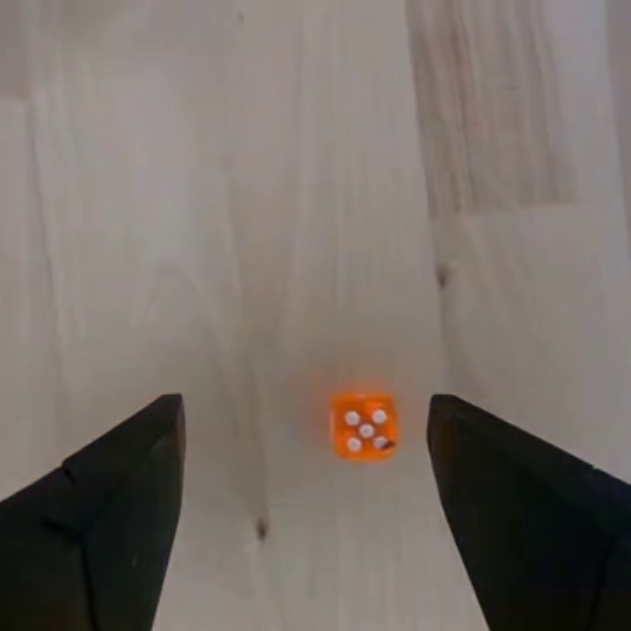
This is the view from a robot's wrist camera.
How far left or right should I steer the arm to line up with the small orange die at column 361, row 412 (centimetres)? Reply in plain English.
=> The left/right displacement of the small orange die at column 361, row 412 relative to the tool tip is 1.7 centimetres to the right.
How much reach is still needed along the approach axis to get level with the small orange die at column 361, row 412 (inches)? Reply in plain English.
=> For the fingertips to be even with the small orange die at column 361, row 412, the arm must advance 1.0 inches.
